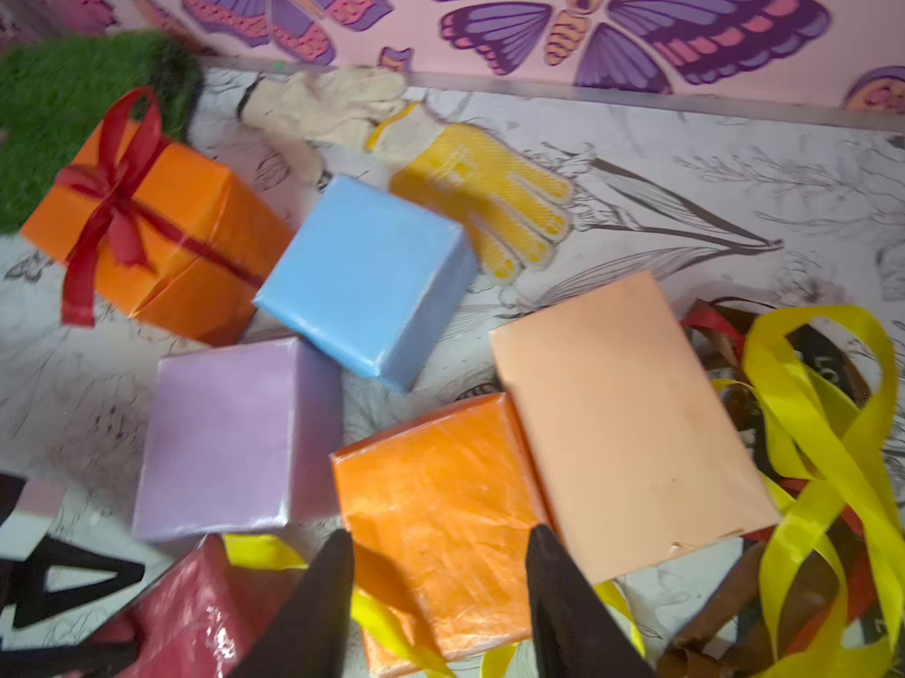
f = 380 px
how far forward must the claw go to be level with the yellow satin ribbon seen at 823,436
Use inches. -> Roughly 5 in ahead of the tips.
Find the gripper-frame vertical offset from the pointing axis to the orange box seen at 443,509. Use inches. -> Shift 5 in down.
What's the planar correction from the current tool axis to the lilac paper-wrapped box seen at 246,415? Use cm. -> Move 15 cm left and 10 cm down.
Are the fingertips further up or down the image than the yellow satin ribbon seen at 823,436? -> The fingertips are further down in the image.
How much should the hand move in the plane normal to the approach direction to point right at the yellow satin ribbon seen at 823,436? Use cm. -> It's 24 cm right and 7 cm down.
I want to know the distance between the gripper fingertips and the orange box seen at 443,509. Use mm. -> roughly 163 mm
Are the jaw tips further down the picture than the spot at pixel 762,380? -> Yes.
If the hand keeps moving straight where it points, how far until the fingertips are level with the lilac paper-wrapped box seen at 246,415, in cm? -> 17 cm forward.
